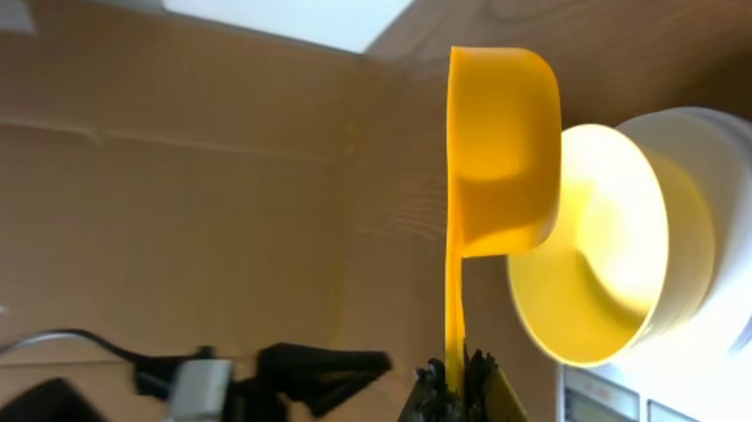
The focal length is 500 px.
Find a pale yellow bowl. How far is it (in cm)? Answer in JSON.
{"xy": [610, 284], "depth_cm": 28.3}
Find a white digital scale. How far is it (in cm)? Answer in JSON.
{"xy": [682, 418], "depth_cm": 25.5}
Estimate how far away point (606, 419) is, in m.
0.306
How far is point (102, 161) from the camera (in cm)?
81.9
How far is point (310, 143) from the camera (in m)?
0.961
